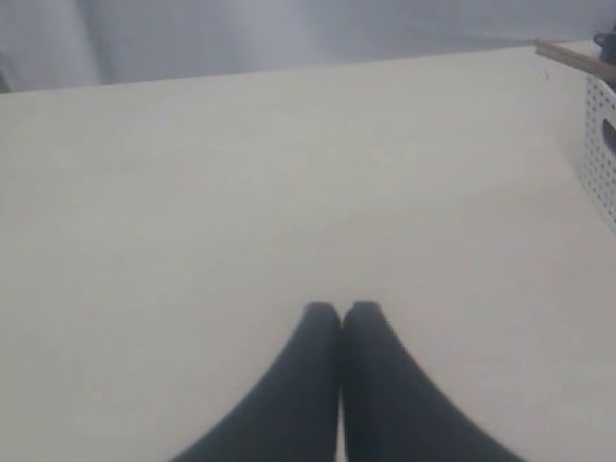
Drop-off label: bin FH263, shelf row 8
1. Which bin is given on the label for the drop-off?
The label gives bin FH263 for the drop-off.
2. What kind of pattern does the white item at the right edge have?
It has a pattern of small dots or holes all over it.
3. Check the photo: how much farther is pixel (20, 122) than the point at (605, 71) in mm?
266
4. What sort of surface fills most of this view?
It is a plain, pale cream tabletop or similar flat surface.
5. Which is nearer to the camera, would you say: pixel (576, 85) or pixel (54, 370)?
pixel (54, 370)
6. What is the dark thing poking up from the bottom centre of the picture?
A dark two-part gripper
